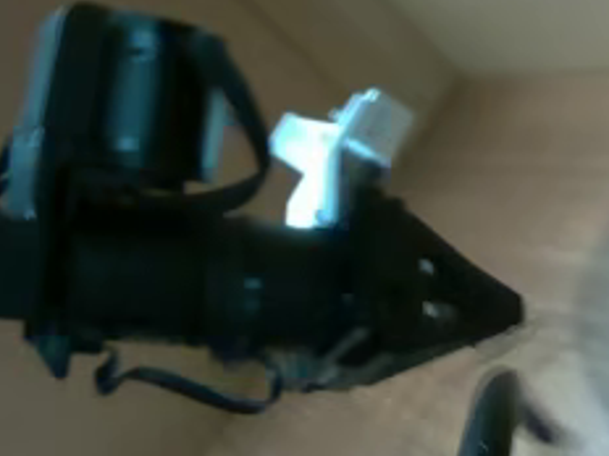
[request] Which would the camera see as farther away: the spot at pixel <3, 300> or the spot at pixel <507, 321>?
[reply] the spot at pixel <507, 321>
[request] Compare the depth of the spot at pixel <38, 108> and the spot at pixel <578, 1>. Which is farther?
[reply] the spot at pixel <578, 1>
[request] What is the distance between the spot at pixel <578, 1> and the spot at pixel <507, 321>, measured point to point in inches?
[reply] 17 inches
[request] How far is it from the spot at pixel <38, 134> over to the spot at pixel <3, 300> in inches?
[reply] 2 inches
[request] Compute the depth difference, the spot at pixel <45, 386> minus the spot at pixel <38, 134>. I need it in inches.
[reply] 22 inches
